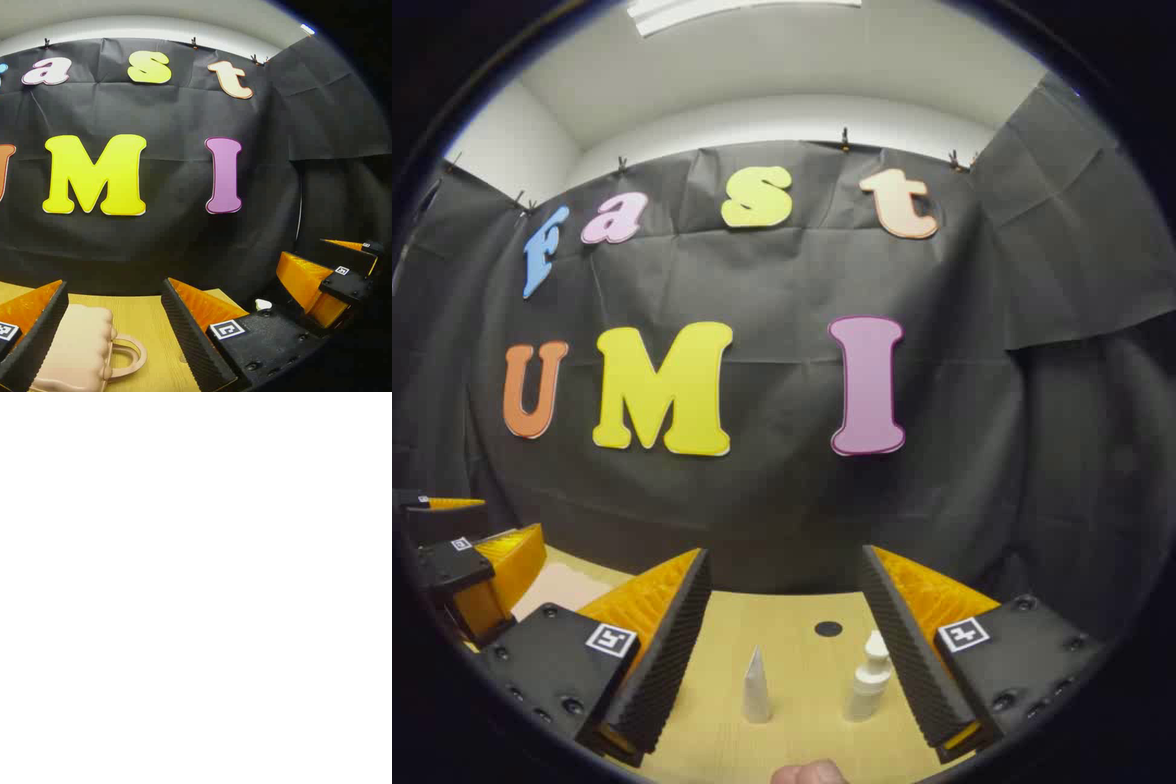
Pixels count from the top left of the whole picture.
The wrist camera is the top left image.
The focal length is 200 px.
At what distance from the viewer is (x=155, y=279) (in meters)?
0.632

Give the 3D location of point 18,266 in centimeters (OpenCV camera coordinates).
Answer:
(-59.3, 29.9, 41.9)

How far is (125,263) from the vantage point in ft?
1.921

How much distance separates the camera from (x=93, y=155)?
21.87 inches

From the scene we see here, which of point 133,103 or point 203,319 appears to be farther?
point 133,103

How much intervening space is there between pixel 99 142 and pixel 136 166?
0.518 ft

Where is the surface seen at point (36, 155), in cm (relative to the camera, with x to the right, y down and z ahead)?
(-51.9, -17.0, 46.8)

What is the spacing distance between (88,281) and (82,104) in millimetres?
748

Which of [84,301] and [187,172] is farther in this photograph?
[187,172]

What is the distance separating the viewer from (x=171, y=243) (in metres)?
0.652

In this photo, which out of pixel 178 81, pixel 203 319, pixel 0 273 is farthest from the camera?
pixel 178 81

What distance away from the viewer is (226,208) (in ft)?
2.388

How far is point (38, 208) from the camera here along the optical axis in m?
0.467

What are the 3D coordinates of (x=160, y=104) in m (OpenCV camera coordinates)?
(-0.109, -0.400, 0.663)

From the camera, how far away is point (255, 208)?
771 mm

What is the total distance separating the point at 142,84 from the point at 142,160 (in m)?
0.381

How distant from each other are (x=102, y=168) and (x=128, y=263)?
37.6 centimetres

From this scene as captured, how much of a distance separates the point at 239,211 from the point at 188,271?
1.066 ft

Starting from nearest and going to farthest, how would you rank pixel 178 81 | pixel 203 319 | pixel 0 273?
1. pixel 203 319
2. pixel 0 273
3. pixel 178 81

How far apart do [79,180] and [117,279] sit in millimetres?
414

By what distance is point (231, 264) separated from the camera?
74.5 centimetres

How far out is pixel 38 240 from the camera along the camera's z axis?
1.514ft

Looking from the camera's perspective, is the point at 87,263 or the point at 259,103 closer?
the point at 87,263
